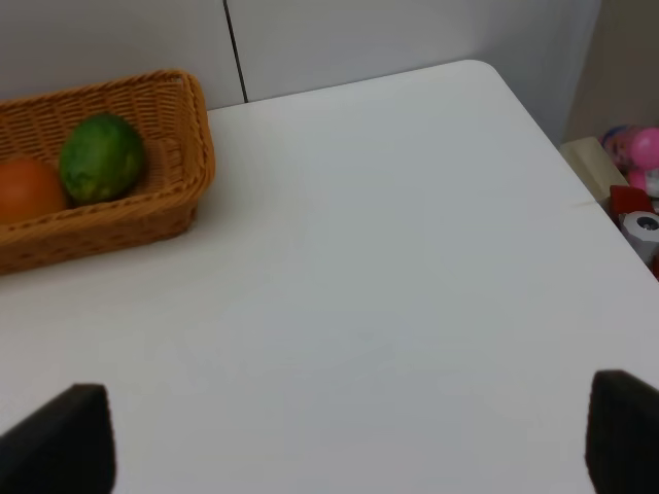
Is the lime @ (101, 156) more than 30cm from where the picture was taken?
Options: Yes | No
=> Yes
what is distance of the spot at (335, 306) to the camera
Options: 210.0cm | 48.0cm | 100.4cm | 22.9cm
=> 48.0cm
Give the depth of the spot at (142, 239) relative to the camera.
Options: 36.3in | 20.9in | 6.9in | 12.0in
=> 20.9in
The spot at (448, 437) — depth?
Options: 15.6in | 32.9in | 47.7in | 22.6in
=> 15.6in
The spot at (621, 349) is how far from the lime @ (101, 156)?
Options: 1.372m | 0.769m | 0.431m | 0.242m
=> 0.431m
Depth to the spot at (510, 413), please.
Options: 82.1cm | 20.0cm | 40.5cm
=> 40.5cm
